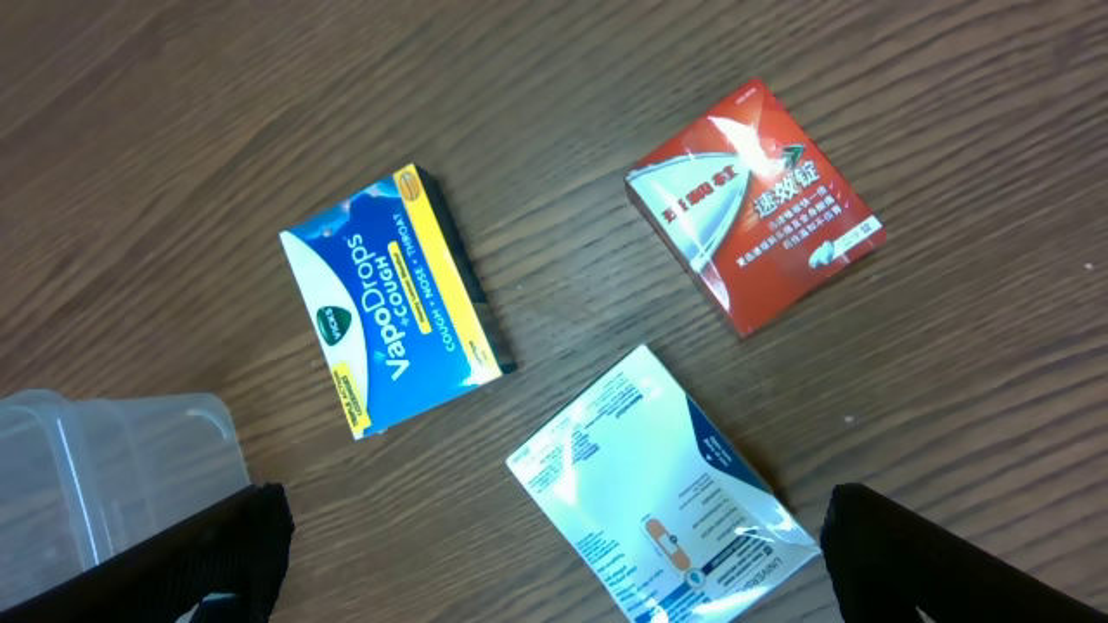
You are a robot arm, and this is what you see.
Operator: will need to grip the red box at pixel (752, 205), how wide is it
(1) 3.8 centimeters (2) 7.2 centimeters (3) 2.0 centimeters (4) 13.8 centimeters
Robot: 2
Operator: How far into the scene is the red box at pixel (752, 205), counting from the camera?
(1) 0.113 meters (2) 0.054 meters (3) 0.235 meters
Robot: 3
